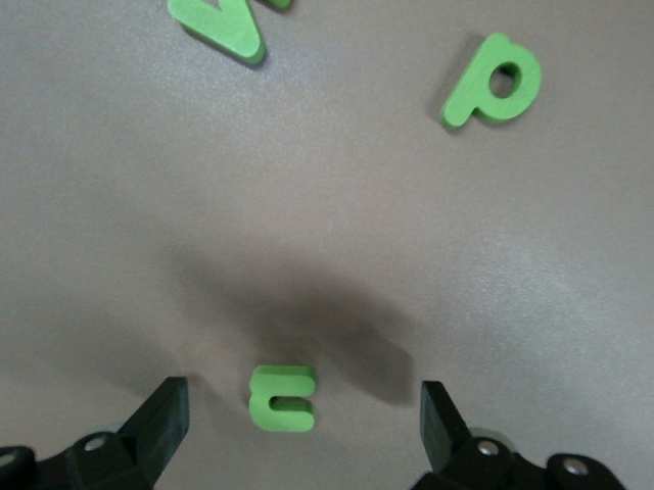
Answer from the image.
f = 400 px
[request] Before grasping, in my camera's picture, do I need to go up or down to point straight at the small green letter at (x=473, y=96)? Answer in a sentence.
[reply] Go up to aim at the small green letter at (x=473, y=96).
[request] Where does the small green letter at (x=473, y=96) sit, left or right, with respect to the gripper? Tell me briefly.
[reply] Right, judging by the image.
